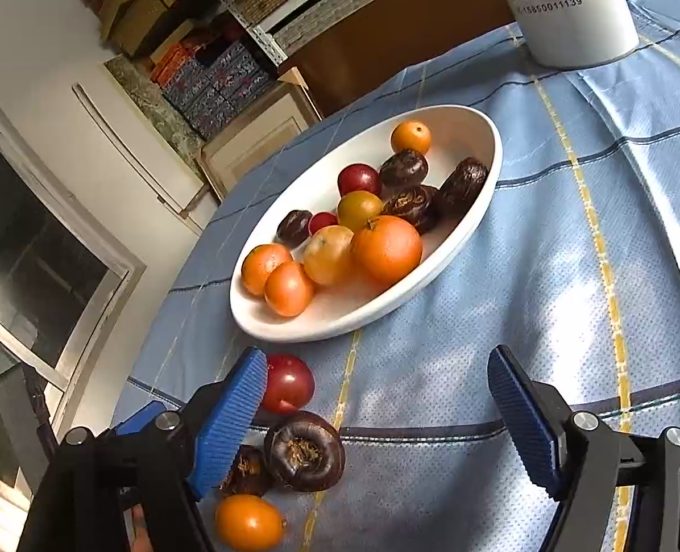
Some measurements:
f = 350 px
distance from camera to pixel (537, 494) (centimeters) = 10
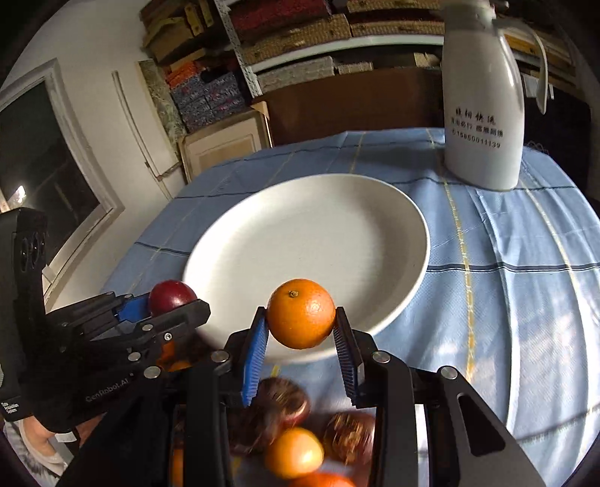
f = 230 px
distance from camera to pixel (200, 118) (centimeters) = 120
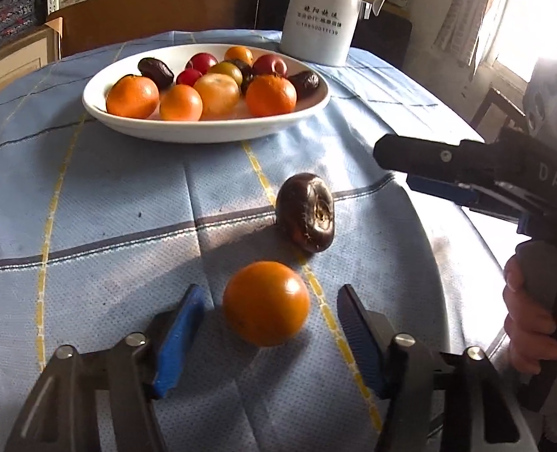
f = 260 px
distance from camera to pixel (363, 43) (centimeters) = 111
